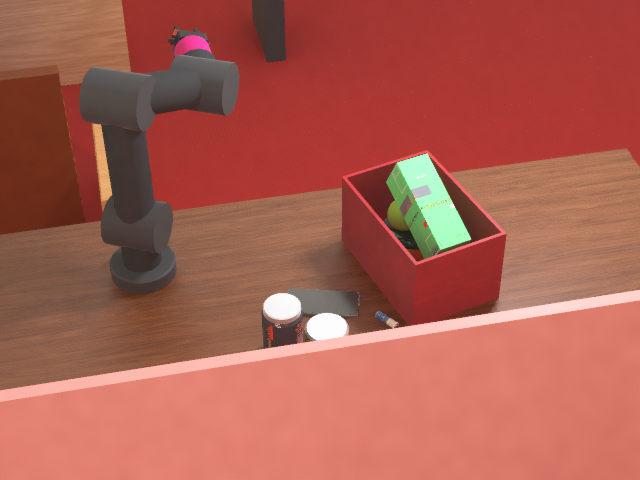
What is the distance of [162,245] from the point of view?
2.396 m

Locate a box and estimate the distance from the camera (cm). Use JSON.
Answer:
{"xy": [427, 206], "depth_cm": 229.9}

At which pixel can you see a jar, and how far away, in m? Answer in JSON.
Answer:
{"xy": [282, 321], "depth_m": 2.205}

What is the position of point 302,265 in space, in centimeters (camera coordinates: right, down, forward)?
(-3.6, 5.3, 249.3)

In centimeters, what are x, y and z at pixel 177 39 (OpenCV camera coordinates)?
(-28.4, -40.0, 240.4)

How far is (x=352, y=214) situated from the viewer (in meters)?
2.450

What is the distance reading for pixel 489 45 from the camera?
4555mm

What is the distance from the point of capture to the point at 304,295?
241.3 cm

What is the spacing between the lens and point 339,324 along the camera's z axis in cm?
231.2

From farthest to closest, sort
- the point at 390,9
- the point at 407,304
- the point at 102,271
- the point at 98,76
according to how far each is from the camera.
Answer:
1. the point at 390,9
2. the point at 102,271
3. the point at 407,304
4. the point at 98,76

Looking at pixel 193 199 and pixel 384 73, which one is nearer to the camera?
pixel 193 199

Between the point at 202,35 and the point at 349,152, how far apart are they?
167.2 centimetres

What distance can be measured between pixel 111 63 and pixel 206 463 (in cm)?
286.3

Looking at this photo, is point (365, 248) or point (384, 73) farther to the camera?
point (384, 73)

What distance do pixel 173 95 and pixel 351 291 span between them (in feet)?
1.752

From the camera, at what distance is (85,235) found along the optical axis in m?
2.571

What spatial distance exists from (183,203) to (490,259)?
1.716 metres

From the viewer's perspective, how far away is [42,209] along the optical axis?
361.5 centimetres

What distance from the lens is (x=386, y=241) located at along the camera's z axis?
7.644 ft
